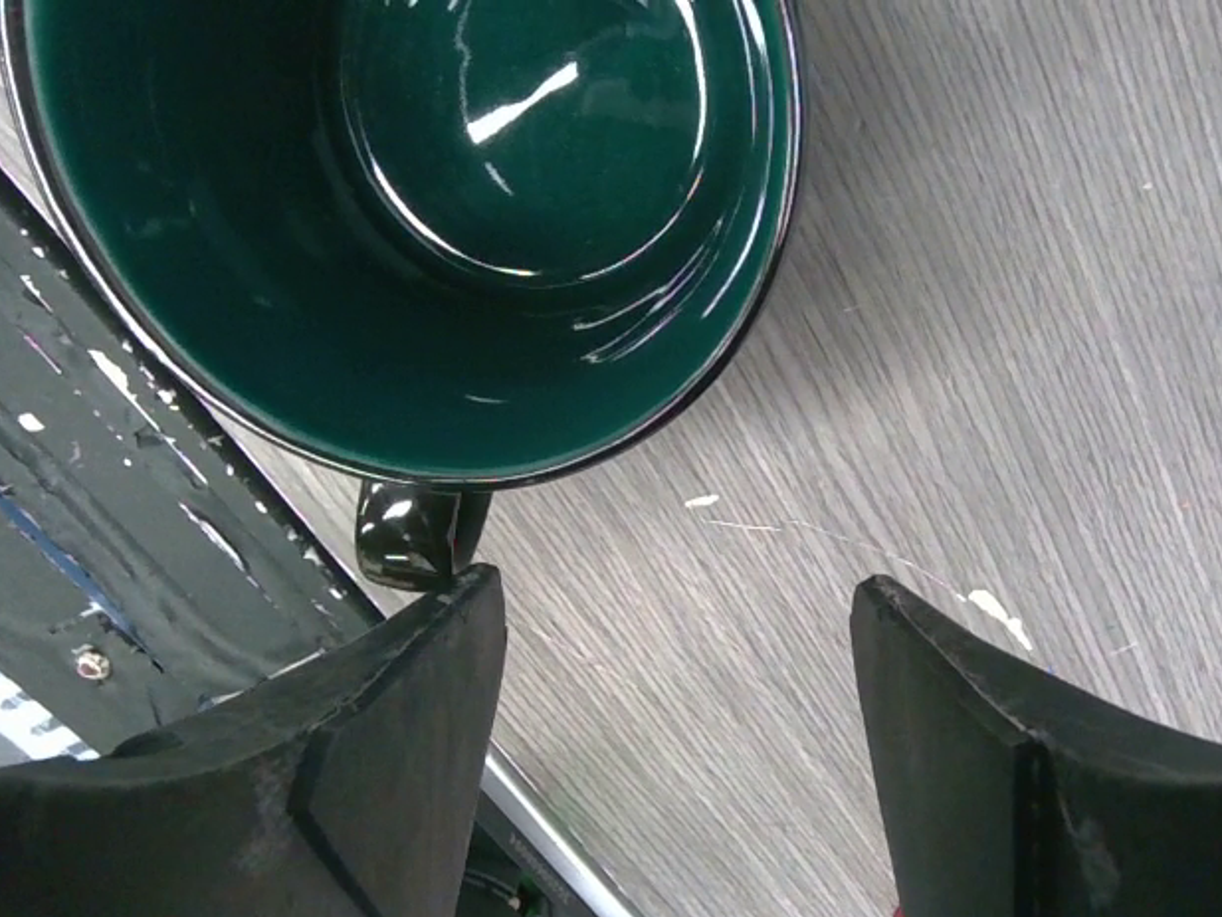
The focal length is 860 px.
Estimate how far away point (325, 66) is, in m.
0.152
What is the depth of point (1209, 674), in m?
0.241
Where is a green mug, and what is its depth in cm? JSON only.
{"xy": [420, 208], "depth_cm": 16.6}
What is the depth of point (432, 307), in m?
0.156
